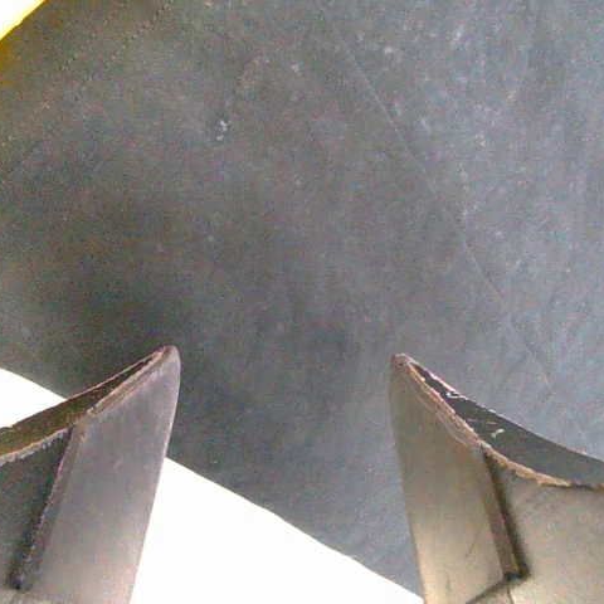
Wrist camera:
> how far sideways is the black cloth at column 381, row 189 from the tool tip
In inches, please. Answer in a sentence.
In the left-right direction, the black cloth at column 381, row 189 is displaced from the claw by 1.3 inches right.
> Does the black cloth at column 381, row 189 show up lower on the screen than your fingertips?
No.
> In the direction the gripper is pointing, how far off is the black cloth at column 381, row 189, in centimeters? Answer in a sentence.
The remaining forward travel before the fingers are even with the black cloth at column 381, row 189 is 5.8 centimeters.
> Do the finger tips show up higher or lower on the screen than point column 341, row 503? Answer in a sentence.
In the camera image, the finger tips appear higher than point column 341, row 503.
